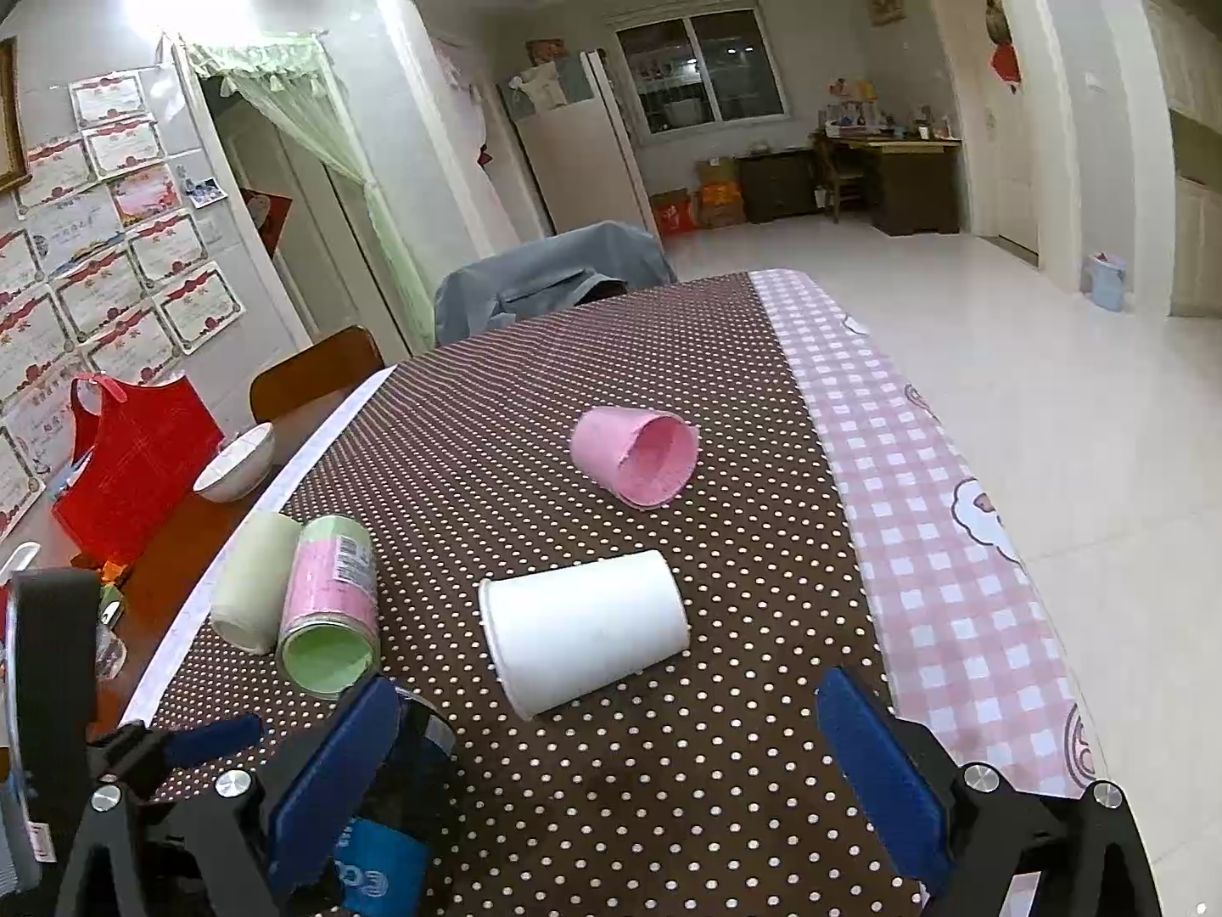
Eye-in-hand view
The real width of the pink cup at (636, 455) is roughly 61 millimetres.
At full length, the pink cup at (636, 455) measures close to 87 millimetres.
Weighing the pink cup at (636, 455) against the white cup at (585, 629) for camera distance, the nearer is the white cup.
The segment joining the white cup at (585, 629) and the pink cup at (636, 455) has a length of 146 millimetres.
